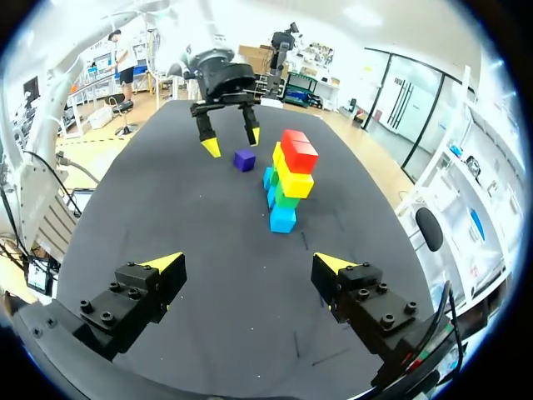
[request] Measure the width of the purple cube from the image. In metres, please.
[reply] I'd estimate 0.043 m.
[request] What's the camera depth reading for the purple cube, in metres?
[reply] Around 0.323 m.
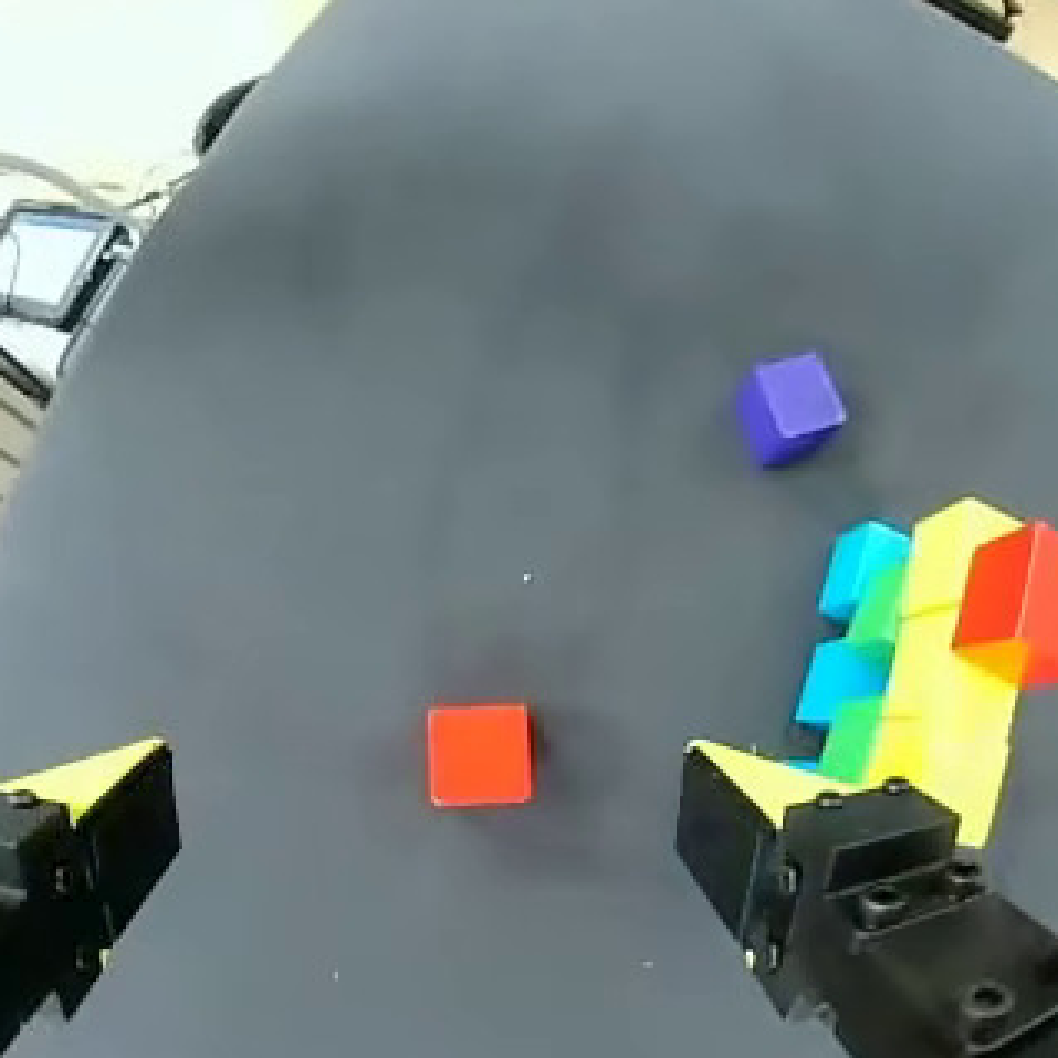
[request] Measure the width of the loose red cube from the image. In metres, please.
[reply] I'd estimate 0.032 m.
[request] What's the camera depth reading for the loose red cube, in metres?
[reply] Around 0.200 m.
